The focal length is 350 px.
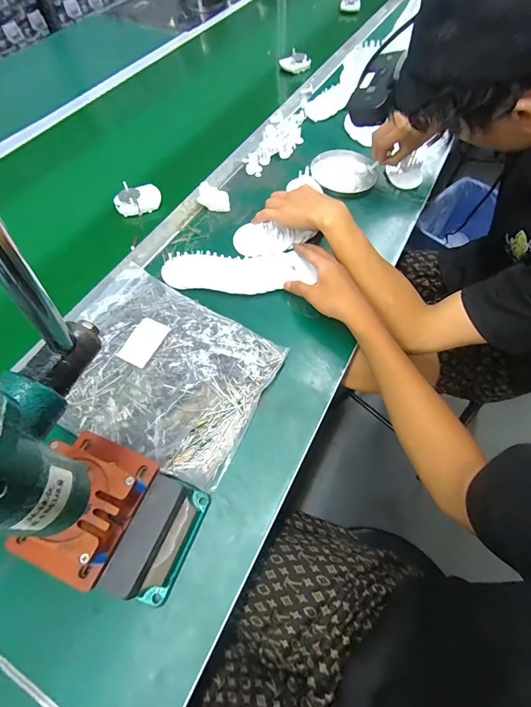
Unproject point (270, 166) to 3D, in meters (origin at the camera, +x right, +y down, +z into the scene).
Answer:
(0.009, -0.369, 0.681)

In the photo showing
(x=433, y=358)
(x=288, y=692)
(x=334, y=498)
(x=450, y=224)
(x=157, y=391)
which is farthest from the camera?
(x=450, y=224)

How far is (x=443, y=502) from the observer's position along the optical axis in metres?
0.414

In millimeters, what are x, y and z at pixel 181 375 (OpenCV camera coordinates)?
(-102, 26, 421)

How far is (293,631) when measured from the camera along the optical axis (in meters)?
0.463

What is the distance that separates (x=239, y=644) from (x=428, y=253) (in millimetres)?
841

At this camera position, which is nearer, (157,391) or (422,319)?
(157,391)

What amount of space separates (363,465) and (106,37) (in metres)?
2.492

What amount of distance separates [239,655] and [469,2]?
0.809 m

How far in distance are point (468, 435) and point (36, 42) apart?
2634 mm

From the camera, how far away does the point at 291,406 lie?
0.446 meters

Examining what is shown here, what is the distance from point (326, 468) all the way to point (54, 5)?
2.685 metres

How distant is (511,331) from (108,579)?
507 mm

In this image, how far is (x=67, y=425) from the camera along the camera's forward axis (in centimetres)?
40.8

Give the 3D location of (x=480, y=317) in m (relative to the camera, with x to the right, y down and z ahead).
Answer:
(0.266, -0.045, 0.428)

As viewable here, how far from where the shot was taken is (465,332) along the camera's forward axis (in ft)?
1.464

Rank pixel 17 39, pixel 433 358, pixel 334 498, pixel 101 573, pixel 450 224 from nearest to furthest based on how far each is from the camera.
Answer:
pixel 101 573 < pixel 433 358 < pixel 334 498 < pixel 450 224 < pixel 17 39

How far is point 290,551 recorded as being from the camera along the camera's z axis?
523 millimetres

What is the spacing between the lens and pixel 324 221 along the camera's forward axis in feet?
1.588

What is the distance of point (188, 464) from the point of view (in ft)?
1.309

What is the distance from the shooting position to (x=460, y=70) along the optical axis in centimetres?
30.8

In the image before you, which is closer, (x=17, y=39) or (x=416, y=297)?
(x=416, y=297)

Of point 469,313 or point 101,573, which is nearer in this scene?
point 101,573
